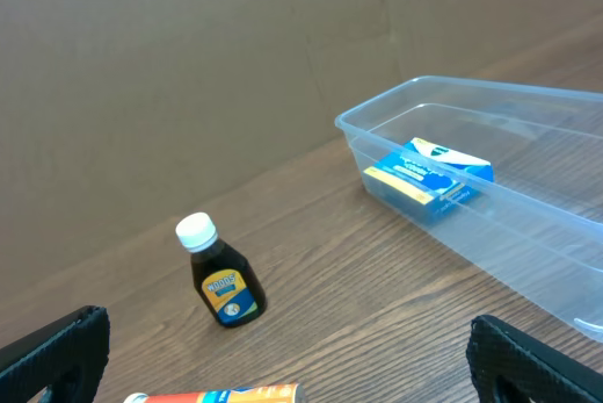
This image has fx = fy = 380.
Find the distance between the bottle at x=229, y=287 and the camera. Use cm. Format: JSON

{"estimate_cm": 32.6}

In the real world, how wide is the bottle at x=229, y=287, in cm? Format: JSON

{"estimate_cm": 4.8}

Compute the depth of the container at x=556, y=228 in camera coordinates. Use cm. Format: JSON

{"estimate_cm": 20.6}

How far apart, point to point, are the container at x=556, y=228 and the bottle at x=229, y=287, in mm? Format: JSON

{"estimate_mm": 240}

